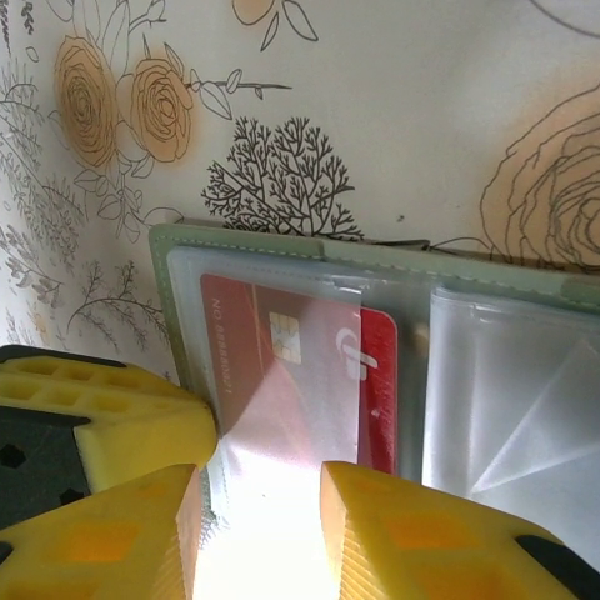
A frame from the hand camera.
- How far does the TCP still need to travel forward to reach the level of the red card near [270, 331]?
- Roughly 1.1 in
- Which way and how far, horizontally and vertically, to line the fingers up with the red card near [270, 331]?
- 0.1 in right, 0.7 in up
